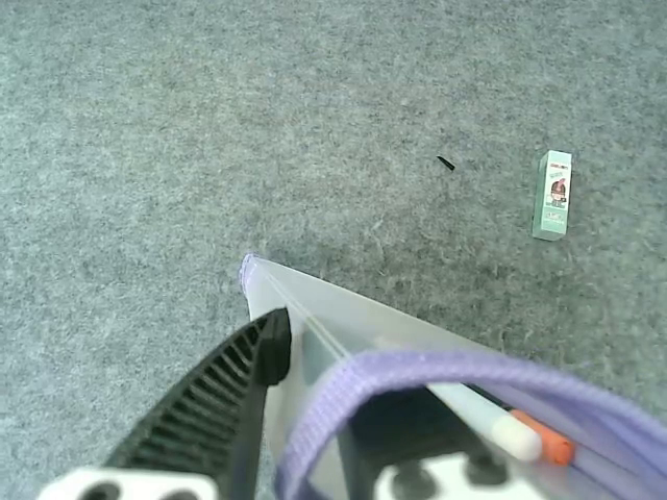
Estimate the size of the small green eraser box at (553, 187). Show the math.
True span ≈ 5.2 cm
Endpoints: (548, 240), (557, 151)
Apparent span = √((557 − 548)² + (240 − 151)²) = 89 px
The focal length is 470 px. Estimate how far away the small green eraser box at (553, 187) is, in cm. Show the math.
Depth = focal length × true span / apparent span = 470 × 5.2 / 89 = 27.5 cm
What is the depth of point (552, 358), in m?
0.281
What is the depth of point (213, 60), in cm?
27.3
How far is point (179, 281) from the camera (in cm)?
26.8
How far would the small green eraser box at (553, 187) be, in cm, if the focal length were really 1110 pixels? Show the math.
Depth = focal length × true span / apparent span = 1110 × 5.2 / 89 = 64.9 cm
